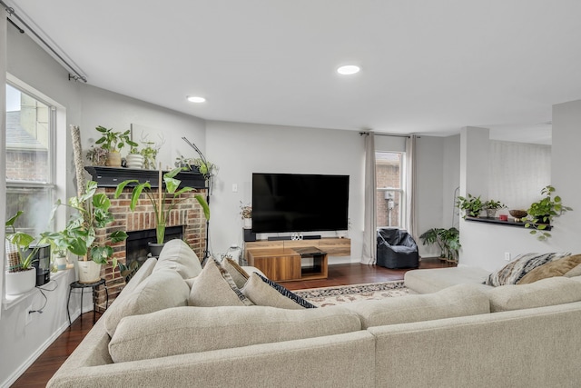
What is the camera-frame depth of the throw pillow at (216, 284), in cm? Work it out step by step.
Opposite edges: (188, 303), (252, 303)
Actual size across the view ≈ 28.3 cm
Size in pixels = 252 - 188 = 64 px
Focal length ≈ 310 px
Depth = focal length * actual size / size in pixels = 310 * 28.3 / 64 = 137.1 cm
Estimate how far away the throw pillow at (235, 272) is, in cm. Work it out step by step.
Opposite edges: (224, 256), (244, 285)
Actual size across the view ≈ 19.9 cm
Size in pixels = sqrt((244 - 224)^2 + (285 - 256)^2) = 35 px
Depth = focal length * actual size / size in pixels = 310 * 19.9 / 35 = 176.3 cm
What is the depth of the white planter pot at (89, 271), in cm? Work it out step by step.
Opposite edges: (77, 270), (101, 270)
Actual size across the view ≈ 21.2 cm
Size in pixels = 101 - 77 = 24 px
Depth = focal length * actual size / size in pixels = 310 * 21.2 / 24 = 273.8 cm
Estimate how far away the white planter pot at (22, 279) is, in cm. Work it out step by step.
Opposite edges: (5, 281), (35, 281)
Actual size across the view ≈ 20.9 cm
Size in pixels = 35 - 5 = 30 px
Depth = focal length * actual size / size in pixels = 310 * 20.9 / 30 = 216.0 cm
